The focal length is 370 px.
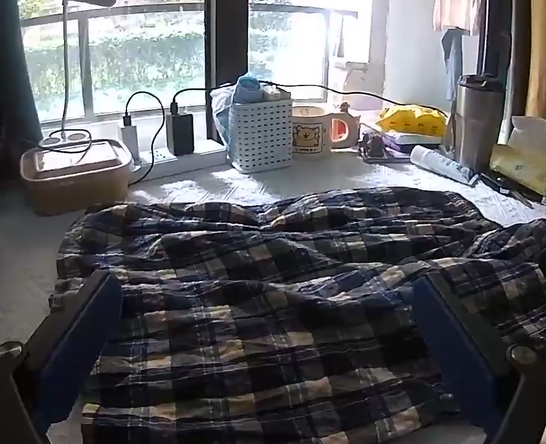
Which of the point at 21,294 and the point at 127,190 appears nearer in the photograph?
the point at 21,294

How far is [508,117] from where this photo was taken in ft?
2.499

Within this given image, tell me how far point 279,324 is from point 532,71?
863 mm

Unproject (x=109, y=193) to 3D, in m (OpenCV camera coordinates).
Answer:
(-0.226, -0.034, 0.468)

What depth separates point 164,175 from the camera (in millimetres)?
562

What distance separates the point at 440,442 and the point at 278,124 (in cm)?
48.9

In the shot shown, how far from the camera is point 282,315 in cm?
25.6

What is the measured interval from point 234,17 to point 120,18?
1.517m

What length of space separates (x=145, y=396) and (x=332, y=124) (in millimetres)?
582

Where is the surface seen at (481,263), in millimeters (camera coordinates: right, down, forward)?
(170, 39, 263)

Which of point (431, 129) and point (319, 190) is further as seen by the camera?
point (431, 129)

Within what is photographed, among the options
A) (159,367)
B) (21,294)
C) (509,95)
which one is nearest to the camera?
(159,367)

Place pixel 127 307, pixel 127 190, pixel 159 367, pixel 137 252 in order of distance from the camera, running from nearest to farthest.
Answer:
pixel 159 367
pixel 127 307
pixel 137 252
pixel 127 190

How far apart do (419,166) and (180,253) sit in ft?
1.432

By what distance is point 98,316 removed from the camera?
3.70 inches

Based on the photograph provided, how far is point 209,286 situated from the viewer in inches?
10.99

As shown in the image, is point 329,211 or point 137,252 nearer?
point 137,252

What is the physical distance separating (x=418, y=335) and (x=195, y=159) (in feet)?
1.493

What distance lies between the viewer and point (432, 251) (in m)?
0.347

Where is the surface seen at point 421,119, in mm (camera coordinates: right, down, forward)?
(284, -188, 632)

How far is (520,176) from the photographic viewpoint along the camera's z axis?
1.531ft

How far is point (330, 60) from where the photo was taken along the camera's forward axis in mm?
2250

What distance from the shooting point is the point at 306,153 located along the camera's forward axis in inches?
24.51
